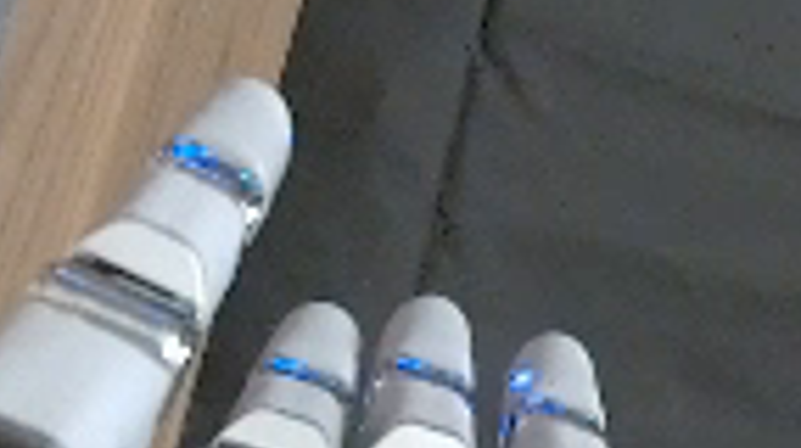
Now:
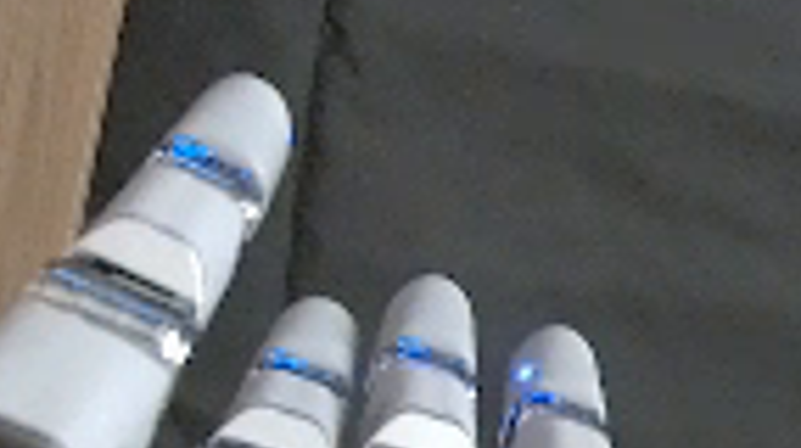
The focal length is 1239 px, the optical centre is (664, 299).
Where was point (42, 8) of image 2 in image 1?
hidden
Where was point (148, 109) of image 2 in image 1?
[258, 295]
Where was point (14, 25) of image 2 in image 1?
hidden
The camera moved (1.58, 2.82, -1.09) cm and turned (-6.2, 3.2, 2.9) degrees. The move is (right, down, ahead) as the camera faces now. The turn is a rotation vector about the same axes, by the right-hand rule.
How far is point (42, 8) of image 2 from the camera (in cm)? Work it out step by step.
Match in image 1: hidden, so can't triangulate
Depth ≈ 40.2 cm
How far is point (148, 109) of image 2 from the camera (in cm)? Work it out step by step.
Match in image 1: (258, 295)
Lens distortion: small, but non-square pixels can throw off triangulation
Depth ≈ 56.5 cm
